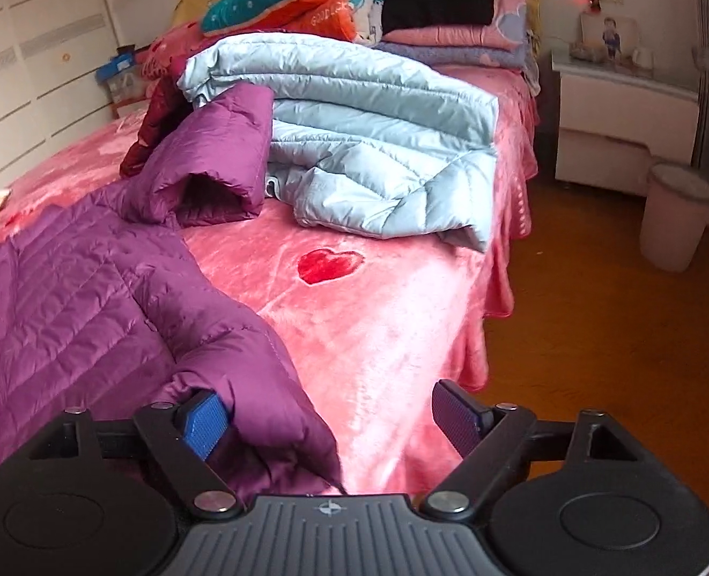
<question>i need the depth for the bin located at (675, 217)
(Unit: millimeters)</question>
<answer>858</answer>
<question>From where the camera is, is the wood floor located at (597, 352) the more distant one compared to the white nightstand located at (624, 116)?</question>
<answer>No.</answer>
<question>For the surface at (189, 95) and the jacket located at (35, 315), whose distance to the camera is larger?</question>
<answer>surface at (189, 95)</answer>
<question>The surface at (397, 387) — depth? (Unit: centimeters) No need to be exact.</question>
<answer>30</answer>
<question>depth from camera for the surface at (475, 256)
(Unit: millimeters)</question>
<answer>437</answer>
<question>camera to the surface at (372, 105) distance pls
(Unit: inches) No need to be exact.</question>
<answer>19</answer>
